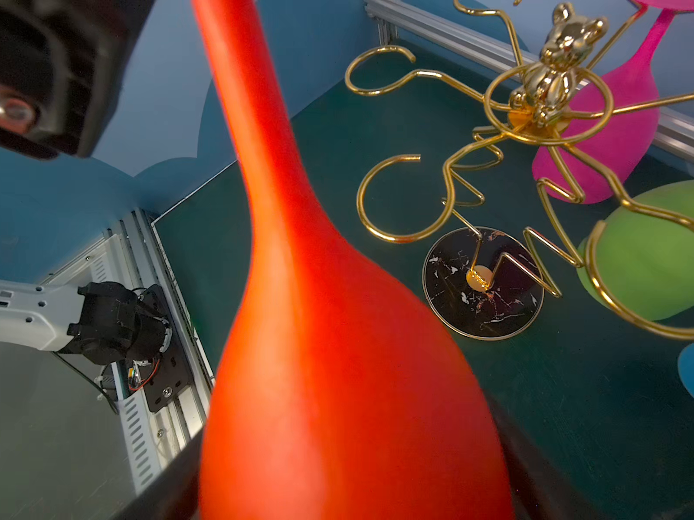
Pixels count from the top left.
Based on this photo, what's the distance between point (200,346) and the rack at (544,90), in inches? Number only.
20.9
